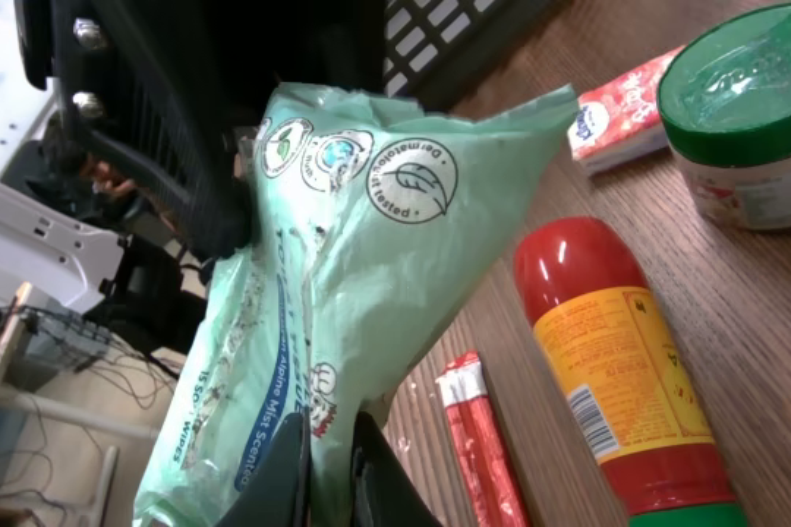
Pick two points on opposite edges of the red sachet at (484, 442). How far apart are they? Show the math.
True size ≈ 2.7 cm
Edge pixels: (456, 451), (501, 438)
Size in the image = sqrt((501 - 456)^2 + (451 - 438)^2) = 47 px
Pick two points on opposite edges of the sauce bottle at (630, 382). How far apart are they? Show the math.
True size ≈ 5.2 cm
Edge pixels: (571, 412), (680, 358)
Size in the image = sqrt((680 - 571)^2 + (412 - 358)^2) = 122 px
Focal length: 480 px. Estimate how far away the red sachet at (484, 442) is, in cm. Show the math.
Distance = focal length * true size / size in the image = 480 * 2.7 / 47 = 27.6 cm
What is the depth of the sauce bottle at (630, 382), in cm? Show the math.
Distance = focal length * true size / size in the image = 480 * 5.2 / 122 = 20.5 cm
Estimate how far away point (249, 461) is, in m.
0.098
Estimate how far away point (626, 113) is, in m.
0.289
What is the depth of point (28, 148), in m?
2.217
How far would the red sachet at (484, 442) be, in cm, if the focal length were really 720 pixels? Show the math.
Distance = focal length * true size / size in the image = 720 * 2.7 / 47 = 41.4 cm
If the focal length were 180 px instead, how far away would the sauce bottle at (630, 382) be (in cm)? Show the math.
Distance = focal length * true size / size in the image = 180 * 5.2 / 122 = 7.7 cm
